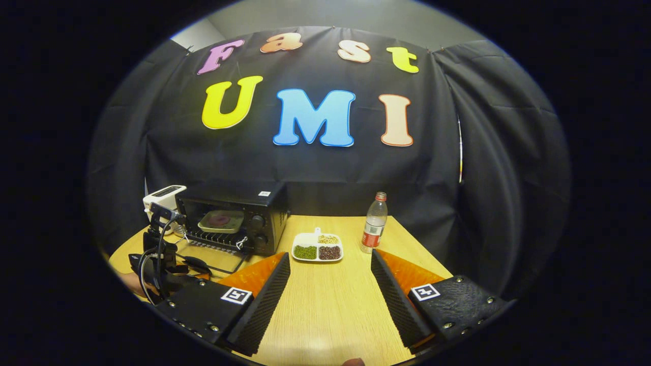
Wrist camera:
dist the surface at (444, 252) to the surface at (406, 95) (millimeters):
983
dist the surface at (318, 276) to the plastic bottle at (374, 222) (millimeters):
231
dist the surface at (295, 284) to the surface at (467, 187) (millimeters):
866
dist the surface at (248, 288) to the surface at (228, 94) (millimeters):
805
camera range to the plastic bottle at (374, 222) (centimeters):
44
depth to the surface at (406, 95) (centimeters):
57
